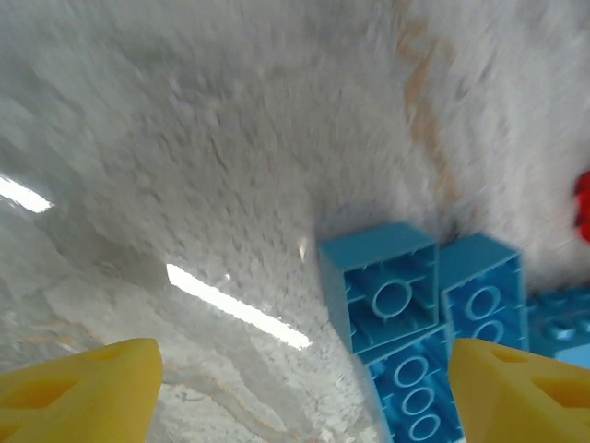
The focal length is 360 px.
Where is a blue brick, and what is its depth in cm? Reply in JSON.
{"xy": [380, 277], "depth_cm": 10.9}
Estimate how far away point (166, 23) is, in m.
0.09
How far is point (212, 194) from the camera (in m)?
0.11
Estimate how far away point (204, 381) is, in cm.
12.9
